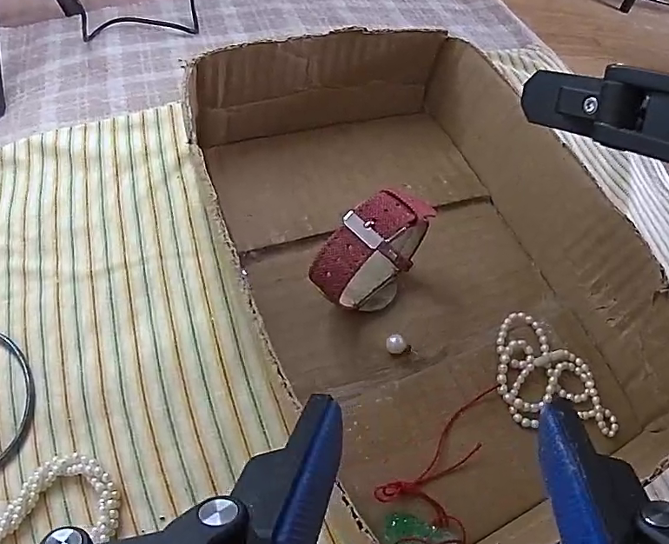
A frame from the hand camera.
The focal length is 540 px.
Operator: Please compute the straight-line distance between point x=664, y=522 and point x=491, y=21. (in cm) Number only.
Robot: 48.6
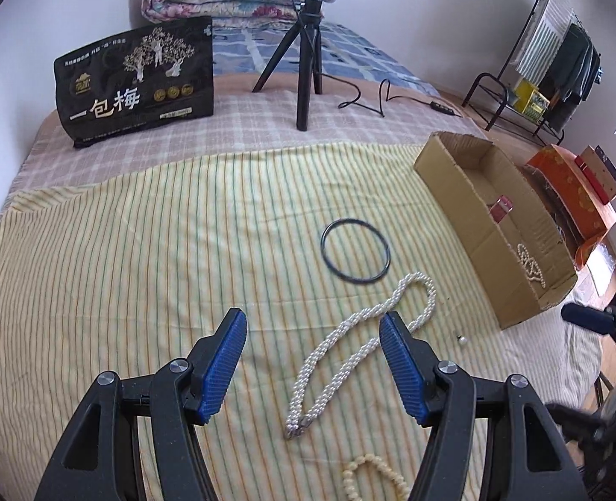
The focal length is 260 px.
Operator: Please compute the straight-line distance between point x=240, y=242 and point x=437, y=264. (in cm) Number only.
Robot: 19.8
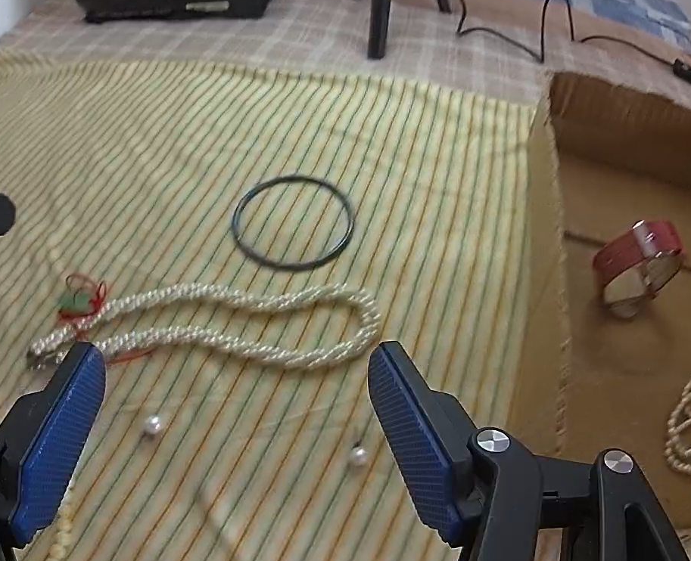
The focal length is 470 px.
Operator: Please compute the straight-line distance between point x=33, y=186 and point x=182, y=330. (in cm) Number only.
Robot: 17.9
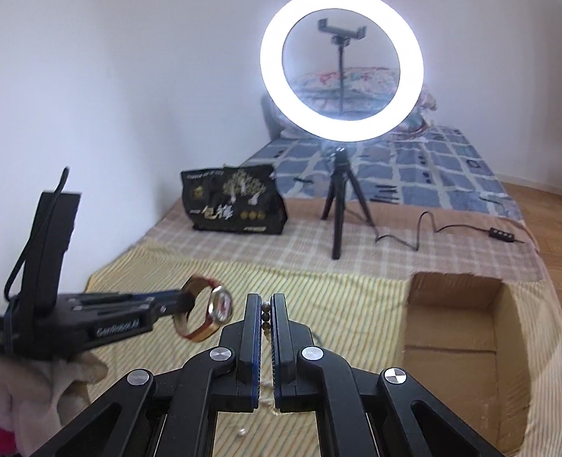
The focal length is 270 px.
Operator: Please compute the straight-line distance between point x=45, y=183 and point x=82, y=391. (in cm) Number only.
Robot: 45.8
